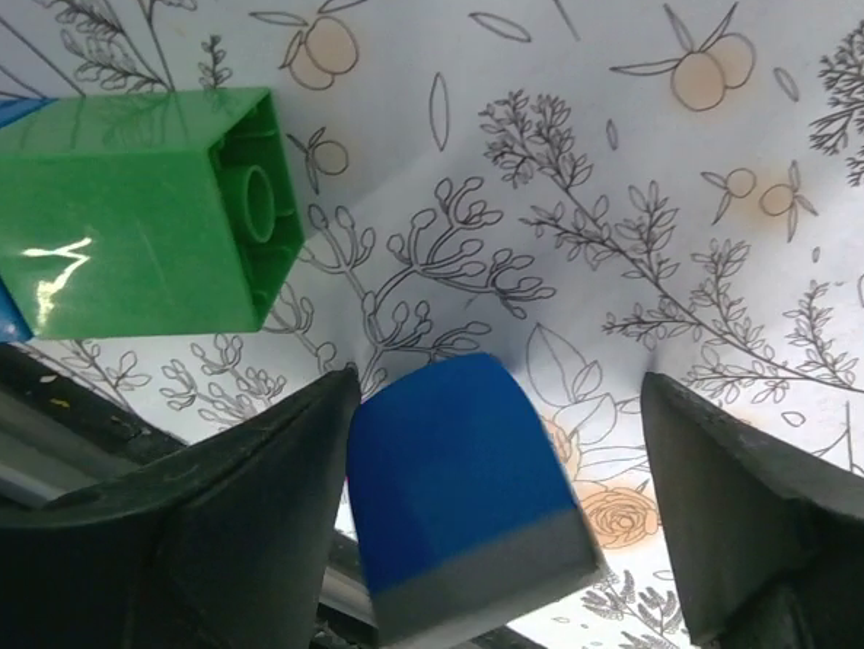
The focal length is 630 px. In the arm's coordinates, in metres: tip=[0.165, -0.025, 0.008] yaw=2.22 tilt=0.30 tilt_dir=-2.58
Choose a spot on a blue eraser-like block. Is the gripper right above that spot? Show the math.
Blue eraser-like block: pixel (477, 546)
Going straight down, the gripper lands at: (494, 384)
Error right in the picture ≈ -0.004 m
Error up in the picture ≈ 0.002 m
Picture right, in the arm's axes = (cos(yaw), sin(yaw)) = (cos(2.22), sin(2.22)) = (-0.605, 0.797)
Picture up, in the arm's axes = (-sin(yaw), cos(yaw)) = (-0.797, -0.605)
Move = error right * picture right + error up * picture up = -0.004 * (-0.605, 0.797) + 0.002 * (-0.797, -0.605) = (0.001, -0.004) m
New position = tip + move = (0.165, -0.025) + (0.001, -0.004) = (0.166, -0.029) m
Length of the move = sqrt(0.001^2 + (-0.004)^2) = 0.004 m
Lined up (within 0.02 m)? 0.004 < 0.02, so yes
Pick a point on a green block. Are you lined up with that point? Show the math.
Green block: pixel (126, 197)
Going straight down, the gripper lands at: (494, 384)
Error right in the picture ≈ -0.055 m
Error up in the picture ≈ 0.060 m
Picture right, in the arm's axes = (cos(yaw), sin(yaw)) = (cos(2.22), sin(2.22)) = (-0.605, 0.797)
Picture up, in the arm's axes = (-sin(yaw), cos(yaw)) = (-0.797, -0.605)
Move = error right * picture right + error up * picture up = -0.055 * (-0.605, 0.797) + 0.060 * (-0.797, -0.605) = (-0.015, -0.080) m
New position = tip + move = (0.165, -0.025) + (-0.015, -0.080) = (0.150, -0.105) m
Length of the move = sqrt((-0.015)^2 + (-0.080)^2) = 0.081 m
Lined up (within 0.02 m)? 0.081 >= 0.02, so no
